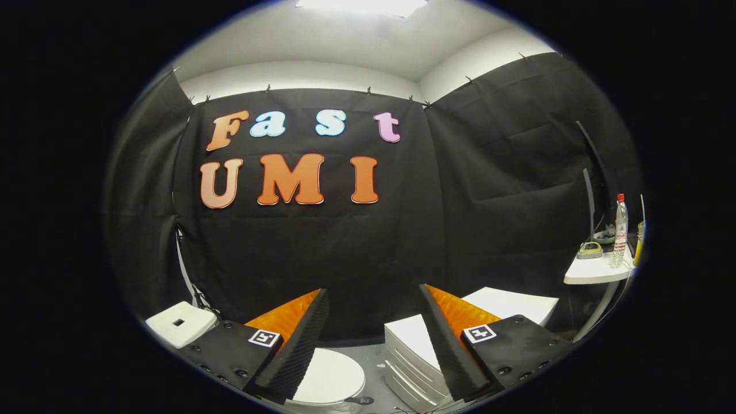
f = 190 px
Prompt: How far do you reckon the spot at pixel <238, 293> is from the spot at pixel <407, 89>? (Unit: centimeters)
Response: 314 cm

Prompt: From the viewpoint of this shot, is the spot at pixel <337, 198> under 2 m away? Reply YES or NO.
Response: YES

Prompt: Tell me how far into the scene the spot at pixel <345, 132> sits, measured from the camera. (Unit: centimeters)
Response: 114 cm

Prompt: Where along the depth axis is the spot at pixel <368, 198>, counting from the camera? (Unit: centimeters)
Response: 114 cm

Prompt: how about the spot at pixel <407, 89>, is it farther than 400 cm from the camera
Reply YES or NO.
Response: NO

